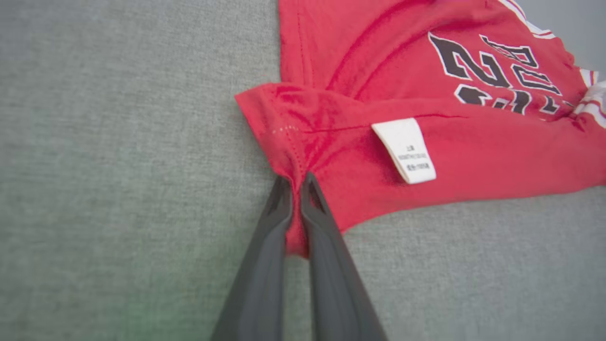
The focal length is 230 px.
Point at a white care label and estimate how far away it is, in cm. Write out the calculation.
Position in the image: (400, 135)
Endpoints: (393, 120), (416, 183)
Size in the image = √((416 − 393)² + (183 − 120)²) = 67 px
Actual size ≈ 3.3 cm
Distance from the camera = focal length × actual size ÷ size in the image = 230 × 3.3 ÷ 67 = 11.3 cm
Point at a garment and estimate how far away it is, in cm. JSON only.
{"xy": [447, 63], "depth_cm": 17.1}
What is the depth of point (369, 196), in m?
0.109
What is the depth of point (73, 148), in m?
0.086
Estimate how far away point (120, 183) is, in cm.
8.7
